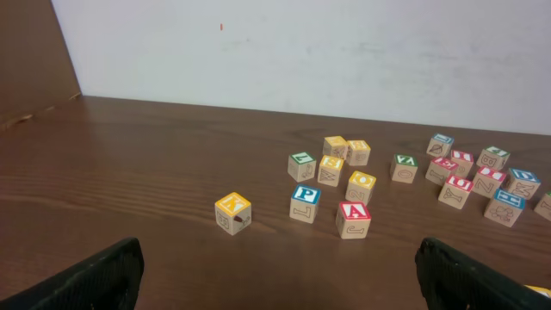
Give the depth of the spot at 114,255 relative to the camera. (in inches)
3.1 inches
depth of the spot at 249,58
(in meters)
0.574 meters
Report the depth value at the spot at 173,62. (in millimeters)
596 millimeters
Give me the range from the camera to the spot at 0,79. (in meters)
0.489 meters
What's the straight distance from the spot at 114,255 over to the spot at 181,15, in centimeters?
57.5 centimeters
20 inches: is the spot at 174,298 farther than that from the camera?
no
